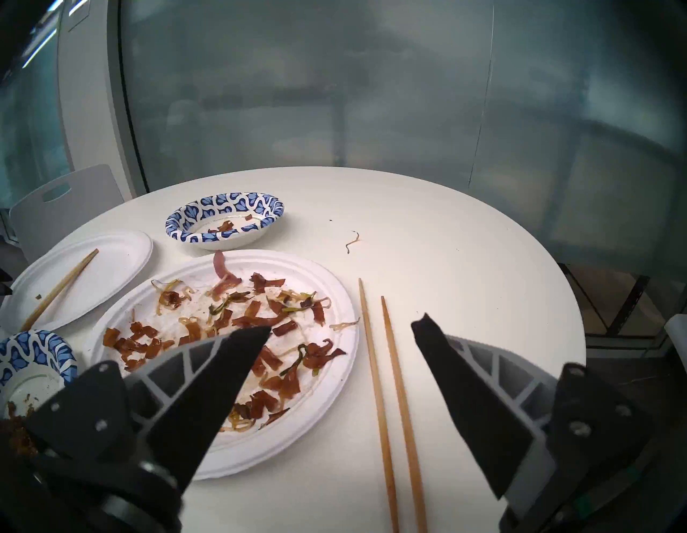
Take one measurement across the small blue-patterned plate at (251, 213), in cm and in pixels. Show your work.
True size: about 16.8 cm
Edges: (166, 232), (283, 210)
Size in the image = sqrt((283 - 166)^2 + (232 - 210)^2) = 119 px
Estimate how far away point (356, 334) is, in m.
0.218
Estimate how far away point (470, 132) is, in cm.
73.9
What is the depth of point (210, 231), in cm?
42.7
